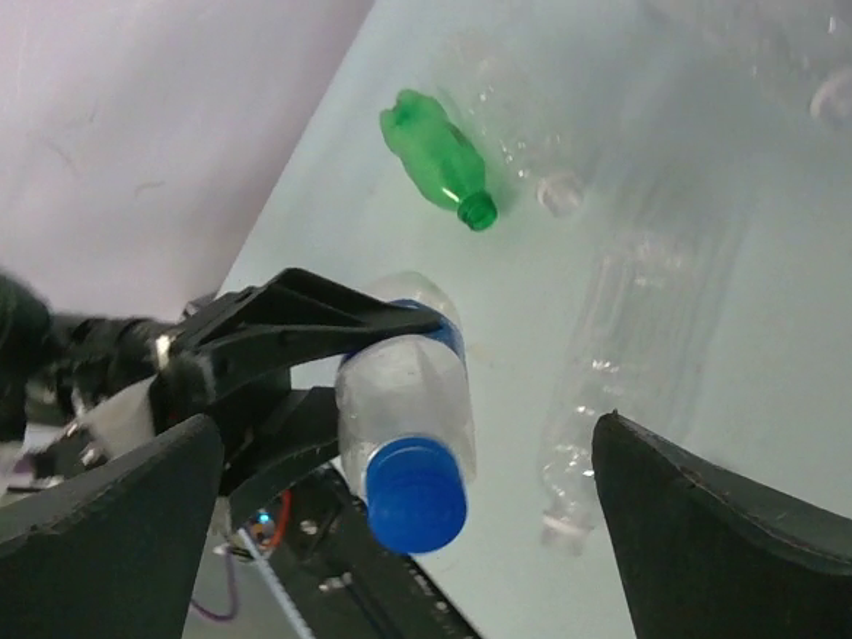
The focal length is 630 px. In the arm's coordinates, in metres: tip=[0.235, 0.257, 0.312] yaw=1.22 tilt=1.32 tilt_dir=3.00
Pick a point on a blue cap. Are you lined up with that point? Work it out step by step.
Blue cap: at (412, 483)
Where the gripper would land if lowered vertically: (737, 515)
Offset right in the image ≈ -0.023 m
Offset up in the image ≈ -0.008 m (measured in the arm's xy plane; from this camera angle, the point appears above the landing spot)
Image right, in the arm's axes = (cos(yaw), sin(yaw)) = (cos(1.22), sin(1.22)) = (0.344, 0.939)
Image up, in the arm's axes = (-sin(yaw), cos(yaw)) = (-0.939, 0.344)
Move = offset right × image right + offset up × image up = -0.023 × (0.344, 0.939) + (-0.008) × (-0.939, 0.344) = (0.000, -0.024) m
Target = tip + move = (0.235, 0.257) + (0.000, -0.024) = (0.235, 0.233) m
Length of the move = √(0.000² + (-0.024)²) = 0.024 m
Lined up (within 0.02 m)? 0.024 ≥ 0.02, so no
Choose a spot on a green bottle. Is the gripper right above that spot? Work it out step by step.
Green bottle: at (442, 160)
Where the gripper would land if lowered vertically: (737, 515)
Offset right in the image ≈ -0.166 m
Offset up in the image ≈ 0.299 m
Image right, in the arm's axes = (cos(yaw), sin(yaw)) = (cos(1.22), sin(1.22)) = (0.344, 0.939)
Image up, in the arm's axes = (-sin(yaw), cos(yaw)) = (-0.939, 0.344)
Move = offset right × image right + offset up × image up = -0.166 × (0.344, 0.939) + 0.299 × (-0.939, 0.344) = (-0.338, -0.053) m
Target = tip + move = (0.235, 0.257) + (-0.338, -0.053) = (-0.103, 0.204) m
Length of the move = √((-0.338)² + (-0.053)²) = 0.342 m
Lined up (within 0.02 m)? 0.342 ≥ 0.02, so no
